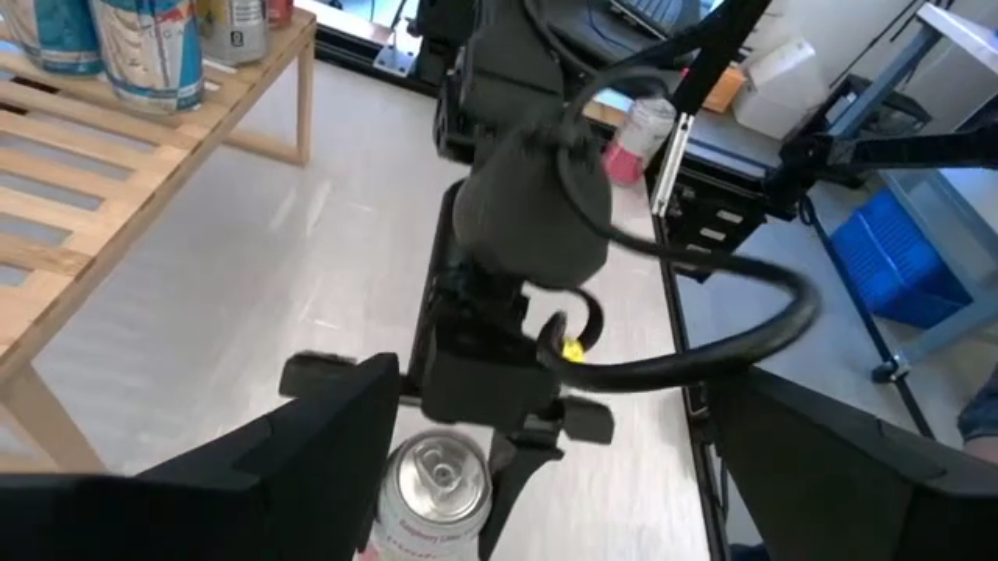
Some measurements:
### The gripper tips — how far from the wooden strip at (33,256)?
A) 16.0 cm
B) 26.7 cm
B)

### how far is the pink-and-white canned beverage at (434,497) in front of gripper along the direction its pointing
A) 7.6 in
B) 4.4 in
B)

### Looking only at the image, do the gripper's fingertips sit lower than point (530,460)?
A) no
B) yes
A)

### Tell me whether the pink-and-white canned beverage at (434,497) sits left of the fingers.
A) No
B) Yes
B)

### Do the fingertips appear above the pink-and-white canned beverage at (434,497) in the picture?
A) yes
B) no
A)

